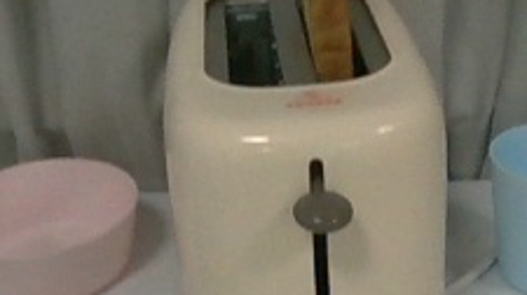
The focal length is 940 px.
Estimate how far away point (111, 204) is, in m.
0.602
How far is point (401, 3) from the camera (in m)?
0.565
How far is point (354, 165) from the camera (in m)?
0.397
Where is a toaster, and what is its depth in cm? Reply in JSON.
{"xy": [305, 181], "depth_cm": 39.5}
